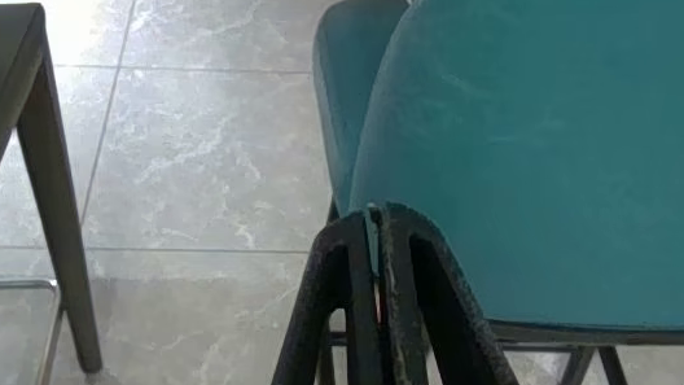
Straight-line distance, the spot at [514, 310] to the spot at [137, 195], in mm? The estimated distance from the spot at [137, 195] to the spot at [514, 310] is 1089 mm.
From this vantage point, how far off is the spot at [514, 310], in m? The range from the camera to the spot at [514, 310] is 0.571 m.
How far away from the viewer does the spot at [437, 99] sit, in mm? From where the picture was taken, the spot at [437, 99] is about 461 mm away.
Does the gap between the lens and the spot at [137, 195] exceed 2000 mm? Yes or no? no
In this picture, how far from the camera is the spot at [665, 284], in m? The range from the camera to the spot at [665, 284] is 0.548 m.
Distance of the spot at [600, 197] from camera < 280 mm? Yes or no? no
